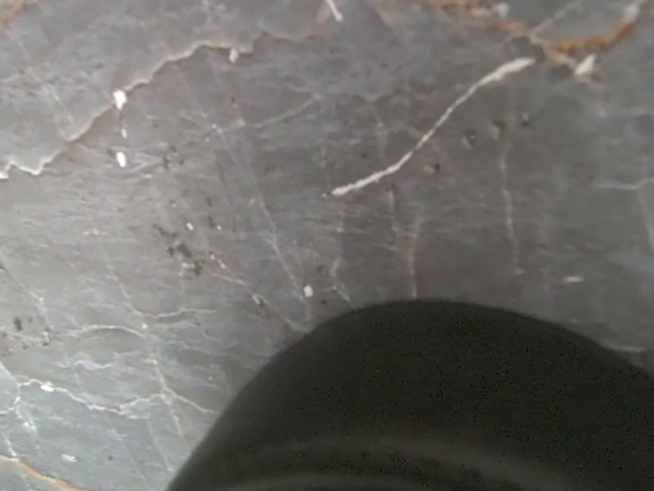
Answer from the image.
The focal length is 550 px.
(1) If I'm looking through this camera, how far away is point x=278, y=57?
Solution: Approx. 7.2 cm
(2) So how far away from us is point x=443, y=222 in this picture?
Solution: Approx. 7.4 cm
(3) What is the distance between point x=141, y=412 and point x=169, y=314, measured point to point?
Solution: Approx. 2.6 cm
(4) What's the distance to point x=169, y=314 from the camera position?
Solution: Approx. 10.0 cm
